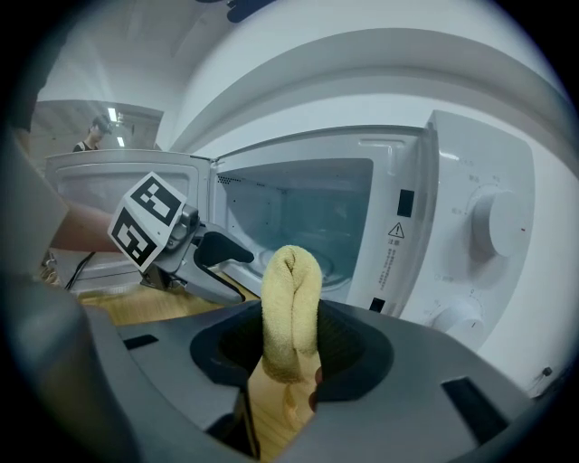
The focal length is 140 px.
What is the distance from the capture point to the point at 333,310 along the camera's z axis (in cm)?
7.5

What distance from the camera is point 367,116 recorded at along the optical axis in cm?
32.8

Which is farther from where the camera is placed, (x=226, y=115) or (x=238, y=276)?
(x=226, y=115)

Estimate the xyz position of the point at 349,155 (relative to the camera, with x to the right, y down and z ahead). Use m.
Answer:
(0.057, -0.073, 0.118)

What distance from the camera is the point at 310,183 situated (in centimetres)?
37.0

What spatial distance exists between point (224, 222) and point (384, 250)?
12.10 inches

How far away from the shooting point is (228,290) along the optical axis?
0.152 metres

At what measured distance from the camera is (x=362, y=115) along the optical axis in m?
0.336

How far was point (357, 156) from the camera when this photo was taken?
114mm

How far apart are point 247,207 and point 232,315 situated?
1.104 feet

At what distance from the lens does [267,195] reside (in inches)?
16.16

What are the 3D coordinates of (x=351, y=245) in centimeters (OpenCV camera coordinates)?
(17.9, 4.4, 38.5)

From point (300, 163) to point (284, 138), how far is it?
40 millimetres

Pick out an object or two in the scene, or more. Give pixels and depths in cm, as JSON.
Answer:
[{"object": "cloth", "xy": [291, 299], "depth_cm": 8.5}]

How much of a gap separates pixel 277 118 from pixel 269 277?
2.235 ft

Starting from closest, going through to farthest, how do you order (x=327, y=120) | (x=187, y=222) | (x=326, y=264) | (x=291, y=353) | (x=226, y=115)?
(x=291, y=353) < (x=187, y=222) < (x=326, y=264) < (x=327, y=120) < (x=226, y=115)

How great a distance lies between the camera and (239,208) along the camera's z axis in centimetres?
34.6

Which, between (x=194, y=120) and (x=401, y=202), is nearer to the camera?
(x=401, y=202)
